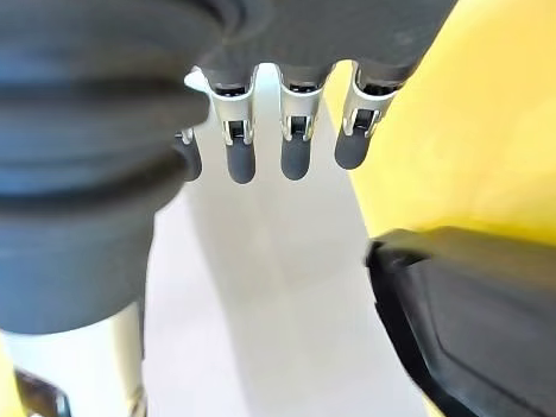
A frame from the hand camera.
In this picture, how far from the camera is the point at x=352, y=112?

Its depth is about 16.2 centimeters.

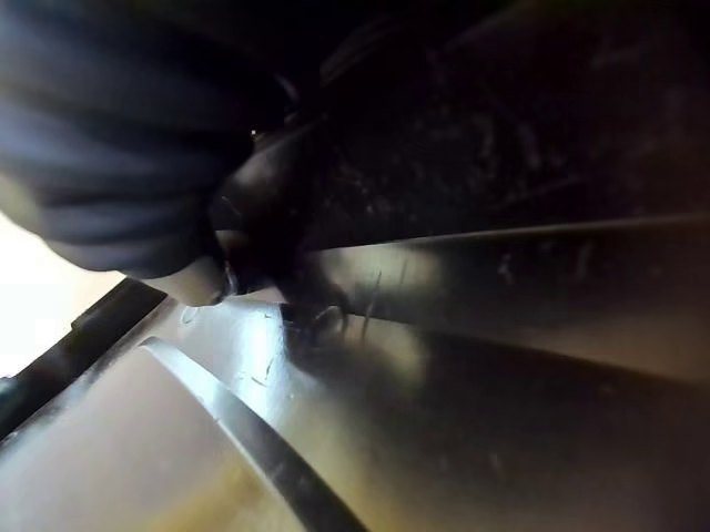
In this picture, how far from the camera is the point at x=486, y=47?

Its depth is about 5.0 centimeters.

